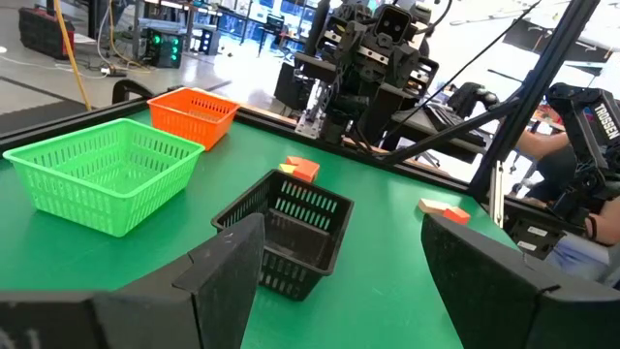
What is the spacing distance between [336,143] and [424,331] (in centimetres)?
46.1

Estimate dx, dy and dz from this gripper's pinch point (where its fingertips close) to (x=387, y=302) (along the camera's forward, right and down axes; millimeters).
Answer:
(217, 69, 112)

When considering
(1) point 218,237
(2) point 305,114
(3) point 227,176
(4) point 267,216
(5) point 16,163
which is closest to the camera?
(1) point 218,237

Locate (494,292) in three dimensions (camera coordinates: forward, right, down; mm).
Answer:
(69, 41, 26)

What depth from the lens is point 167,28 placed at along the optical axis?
4045mm

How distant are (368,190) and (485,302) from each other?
20.04 inches

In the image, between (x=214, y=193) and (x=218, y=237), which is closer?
(x=218, y=237)

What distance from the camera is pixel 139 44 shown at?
3887 mm

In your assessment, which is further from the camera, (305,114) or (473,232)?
(305,114)

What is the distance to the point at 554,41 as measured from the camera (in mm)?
555

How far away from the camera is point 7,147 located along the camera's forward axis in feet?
1.14

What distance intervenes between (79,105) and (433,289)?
297.2 centimetres

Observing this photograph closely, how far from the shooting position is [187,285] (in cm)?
6.1

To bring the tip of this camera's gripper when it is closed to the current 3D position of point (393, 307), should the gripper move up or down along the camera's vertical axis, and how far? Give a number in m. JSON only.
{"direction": "down", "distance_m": 0.116}

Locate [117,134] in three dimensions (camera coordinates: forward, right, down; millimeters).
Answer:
(393, -246, -54)

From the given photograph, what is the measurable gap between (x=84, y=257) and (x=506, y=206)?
2.504ft

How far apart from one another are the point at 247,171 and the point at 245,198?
0.18m

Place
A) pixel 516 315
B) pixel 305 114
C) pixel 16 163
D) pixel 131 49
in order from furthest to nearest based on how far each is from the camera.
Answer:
pixel 131 49
pixel 305 114
pixel 16 163
pixel 516 315

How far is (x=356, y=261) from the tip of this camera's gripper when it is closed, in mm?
281

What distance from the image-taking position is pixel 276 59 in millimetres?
4590

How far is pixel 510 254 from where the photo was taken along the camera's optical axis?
0.239 feet

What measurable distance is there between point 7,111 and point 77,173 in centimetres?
250.9

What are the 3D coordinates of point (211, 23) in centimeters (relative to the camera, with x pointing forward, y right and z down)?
(449.8, -145.7, -221.2)

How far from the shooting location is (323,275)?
0.26 m

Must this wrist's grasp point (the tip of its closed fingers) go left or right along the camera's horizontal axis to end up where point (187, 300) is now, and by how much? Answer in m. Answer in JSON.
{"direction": "left", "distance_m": 0.033}

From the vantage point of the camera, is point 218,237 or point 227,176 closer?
point 218,237

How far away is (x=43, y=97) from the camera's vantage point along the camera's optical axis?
239.2 cm
